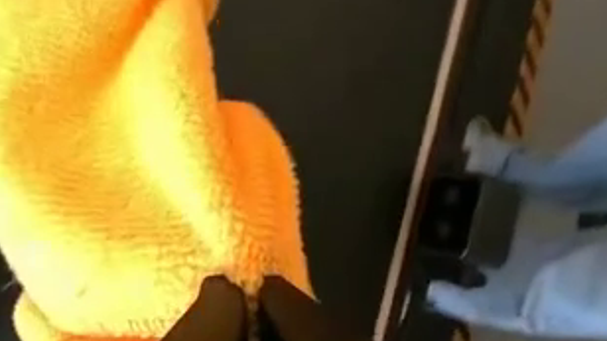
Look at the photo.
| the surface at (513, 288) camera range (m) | 0.931 |
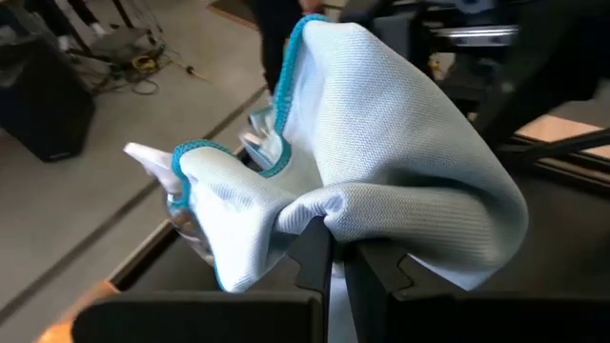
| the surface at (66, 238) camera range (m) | 1.697 |
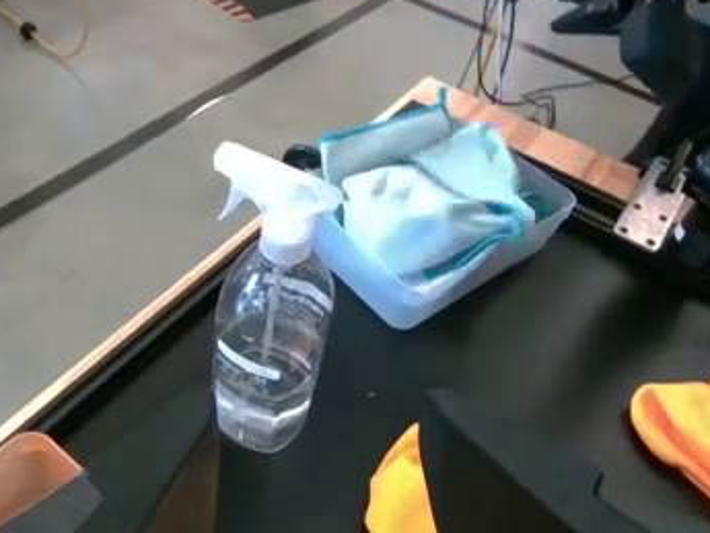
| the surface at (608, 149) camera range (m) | 2.595 |
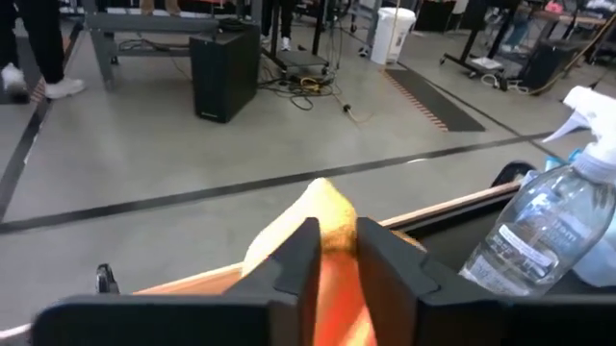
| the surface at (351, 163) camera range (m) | 2.122 |
